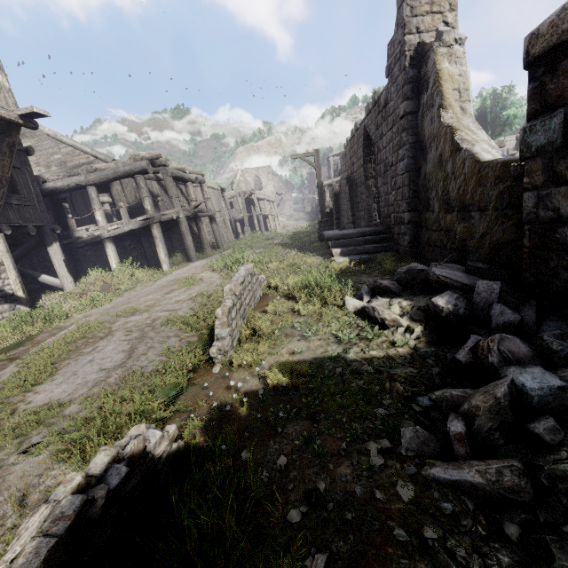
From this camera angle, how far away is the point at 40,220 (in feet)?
35.1

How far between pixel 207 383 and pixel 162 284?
6725 millimetres

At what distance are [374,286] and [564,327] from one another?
284 cm

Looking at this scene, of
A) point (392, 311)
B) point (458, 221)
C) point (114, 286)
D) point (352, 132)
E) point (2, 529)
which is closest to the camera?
point (2, 529)

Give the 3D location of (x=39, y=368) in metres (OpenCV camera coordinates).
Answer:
(-4.04, 1.40, 4.70)

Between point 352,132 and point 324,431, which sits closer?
point 324,431

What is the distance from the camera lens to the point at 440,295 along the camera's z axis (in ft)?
13.9

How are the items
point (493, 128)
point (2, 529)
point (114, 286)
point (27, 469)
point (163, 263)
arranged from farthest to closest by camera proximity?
point (493, 128), point (163, 263), point (114, 286), point (27, 469), point (2, 529)

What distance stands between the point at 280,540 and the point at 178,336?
3.85 m

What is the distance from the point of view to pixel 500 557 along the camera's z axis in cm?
185

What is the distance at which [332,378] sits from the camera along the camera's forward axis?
12.4ft

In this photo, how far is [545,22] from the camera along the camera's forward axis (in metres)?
3.22

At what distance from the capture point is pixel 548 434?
227cm

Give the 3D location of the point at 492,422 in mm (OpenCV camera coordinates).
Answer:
(1846, 1224, 2520)

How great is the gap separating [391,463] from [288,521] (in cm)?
103

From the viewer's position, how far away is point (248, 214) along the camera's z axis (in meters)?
35.1

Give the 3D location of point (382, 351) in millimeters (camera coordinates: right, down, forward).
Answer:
(1479, 1002, 4246)

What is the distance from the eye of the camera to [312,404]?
3395 millimetres

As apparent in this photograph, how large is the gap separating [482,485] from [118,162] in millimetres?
17578

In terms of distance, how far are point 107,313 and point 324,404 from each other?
20.8 feet

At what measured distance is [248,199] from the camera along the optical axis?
39062mm

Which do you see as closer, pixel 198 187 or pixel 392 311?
pixel 392 311

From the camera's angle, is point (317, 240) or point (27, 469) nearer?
point (27, 469)
